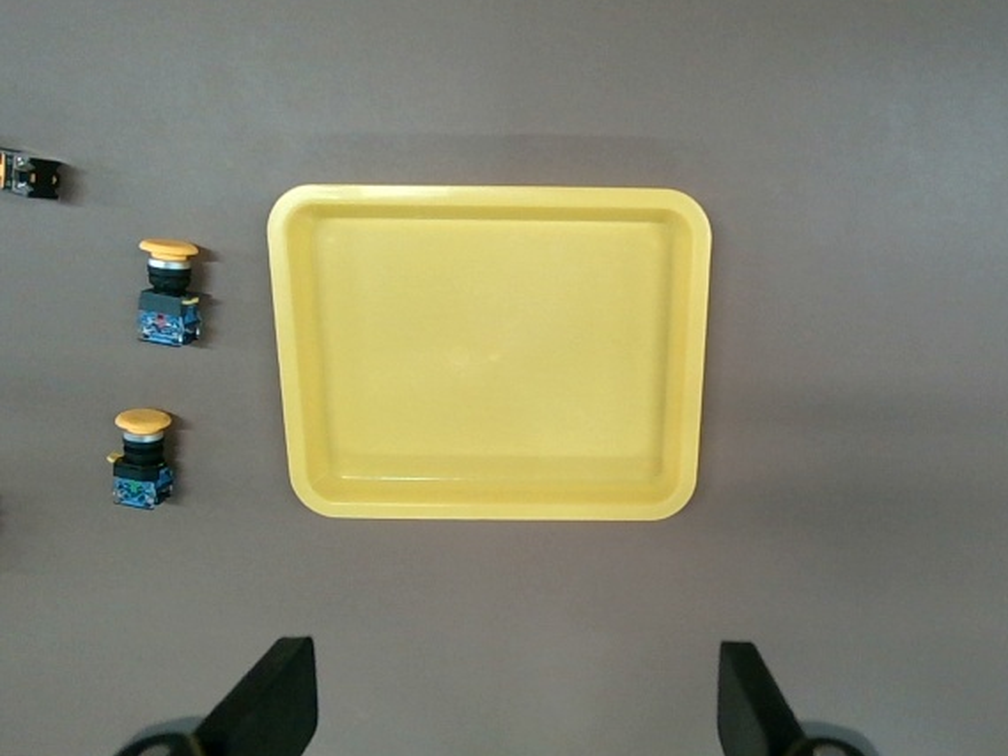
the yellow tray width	332 mm
